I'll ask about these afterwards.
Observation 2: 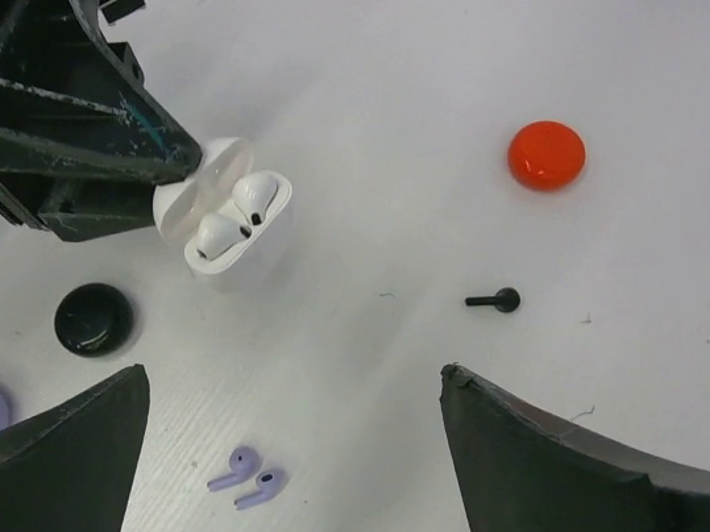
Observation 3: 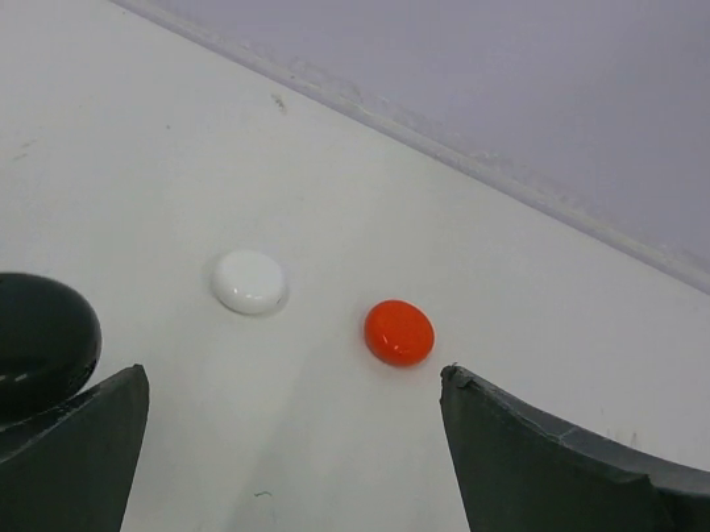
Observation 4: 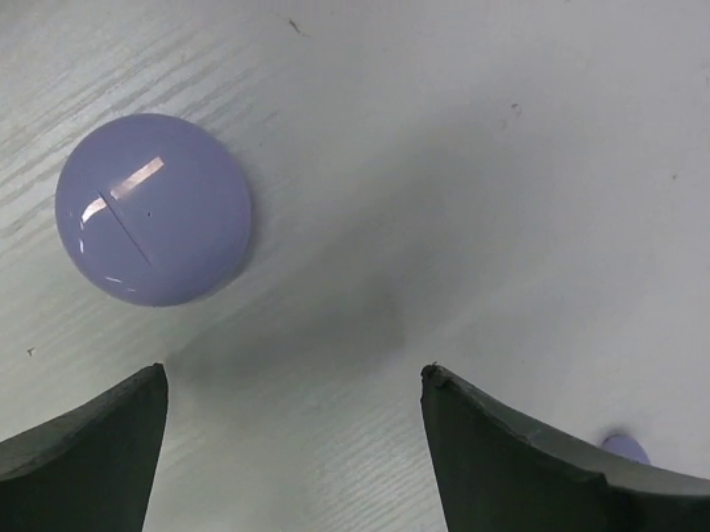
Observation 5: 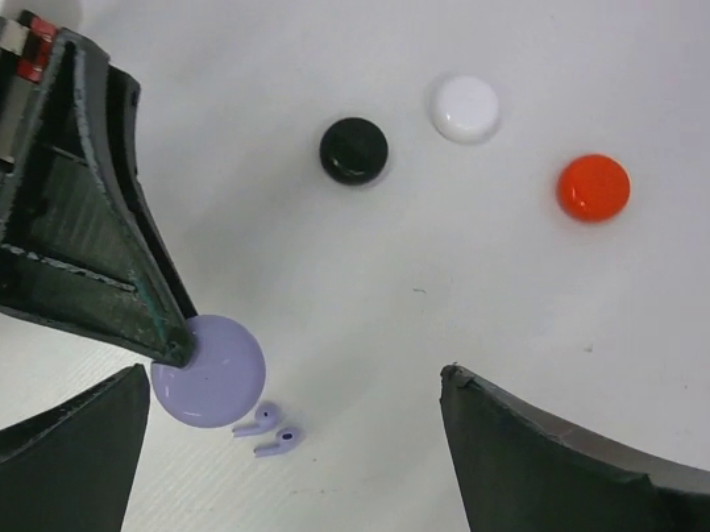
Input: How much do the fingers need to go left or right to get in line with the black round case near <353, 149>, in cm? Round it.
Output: 4 cm right.
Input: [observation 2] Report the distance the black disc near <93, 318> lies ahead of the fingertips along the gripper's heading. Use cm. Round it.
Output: Roughly 12 cm.
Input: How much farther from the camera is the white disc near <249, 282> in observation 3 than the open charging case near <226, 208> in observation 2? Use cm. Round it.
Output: 16 cm.
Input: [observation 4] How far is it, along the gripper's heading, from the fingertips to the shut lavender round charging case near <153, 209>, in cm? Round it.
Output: Roughly 2 cm.
